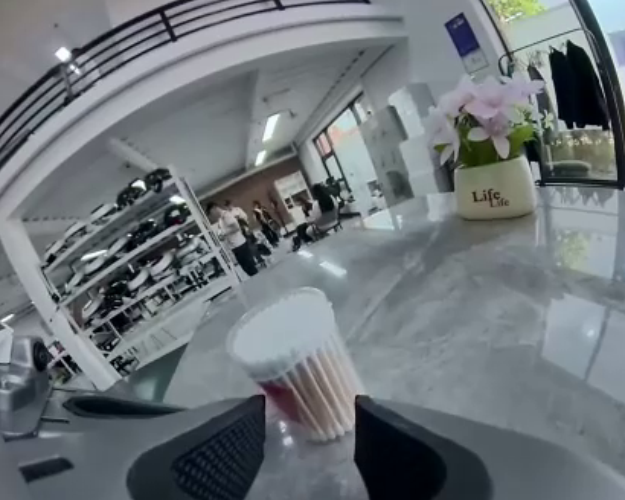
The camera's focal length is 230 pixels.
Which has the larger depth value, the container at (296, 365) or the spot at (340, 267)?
The spot at (340, 267).
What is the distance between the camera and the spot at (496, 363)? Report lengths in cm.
10.4 cm.
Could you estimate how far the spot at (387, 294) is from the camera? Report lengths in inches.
8.8 in.
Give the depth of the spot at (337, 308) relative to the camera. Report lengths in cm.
24.0 cm.
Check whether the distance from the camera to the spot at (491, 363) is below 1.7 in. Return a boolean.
False
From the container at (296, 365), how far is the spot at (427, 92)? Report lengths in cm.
364.8 cm.
